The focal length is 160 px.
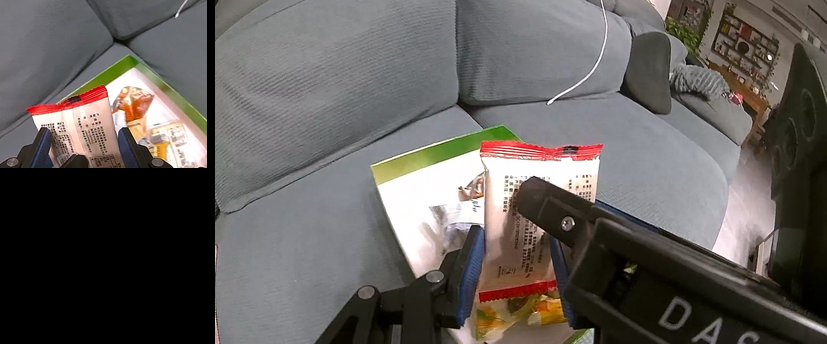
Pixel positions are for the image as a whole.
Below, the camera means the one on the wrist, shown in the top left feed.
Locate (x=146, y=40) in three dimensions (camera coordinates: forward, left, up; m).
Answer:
(0.477, -0.134, 0.132)

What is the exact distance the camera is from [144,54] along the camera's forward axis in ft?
1.467

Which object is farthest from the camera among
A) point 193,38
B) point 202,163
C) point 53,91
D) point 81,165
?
point 53,91

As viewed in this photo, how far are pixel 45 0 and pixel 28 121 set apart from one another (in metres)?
0.389

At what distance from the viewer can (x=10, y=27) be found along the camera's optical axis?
393mm

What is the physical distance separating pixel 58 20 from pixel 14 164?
0.434 m

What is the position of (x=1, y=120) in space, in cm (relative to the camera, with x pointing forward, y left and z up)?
(48.4, 35.3, -12.7)

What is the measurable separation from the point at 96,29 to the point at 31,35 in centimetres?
19.8

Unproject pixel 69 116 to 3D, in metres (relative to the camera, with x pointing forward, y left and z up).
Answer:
(0.115, 0.024, -0.024)

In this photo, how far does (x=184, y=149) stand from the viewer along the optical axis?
201 millimetres

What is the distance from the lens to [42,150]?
0.086 meters

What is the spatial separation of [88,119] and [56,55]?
38.5 centimetres

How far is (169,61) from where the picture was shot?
0.374 meters

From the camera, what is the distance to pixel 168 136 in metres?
0.220

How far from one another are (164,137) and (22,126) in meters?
0.462

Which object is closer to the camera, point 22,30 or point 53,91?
point 22,30

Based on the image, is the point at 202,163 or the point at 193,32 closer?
the point at 202,163

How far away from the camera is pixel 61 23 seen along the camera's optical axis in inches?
17.11

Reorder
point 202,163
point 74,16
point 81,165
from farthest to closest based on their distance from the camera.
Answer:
point 74,16 > point 202,163 > point 81,165

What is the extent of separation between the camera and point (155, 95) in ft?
0.970

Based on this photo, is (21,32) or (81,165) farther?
(21,32)

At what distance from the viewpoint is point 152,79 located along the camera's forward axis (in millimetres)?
276

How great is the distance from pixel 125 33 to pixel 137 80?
0.222 m
